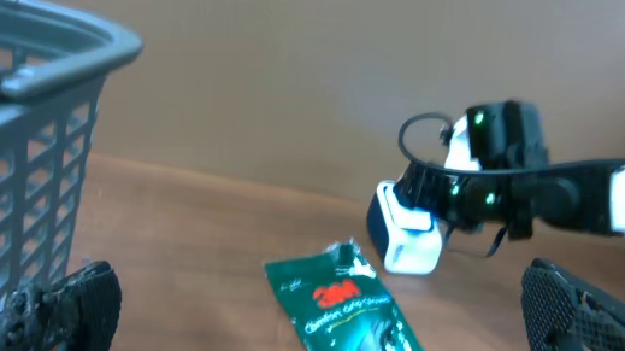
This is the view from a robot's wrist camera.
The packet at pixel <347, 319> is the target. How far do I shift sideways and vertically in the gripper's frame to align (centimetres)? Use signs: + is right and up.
[2.7, -28.6]
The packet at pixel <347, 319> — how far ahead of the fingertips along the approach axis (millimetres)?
227
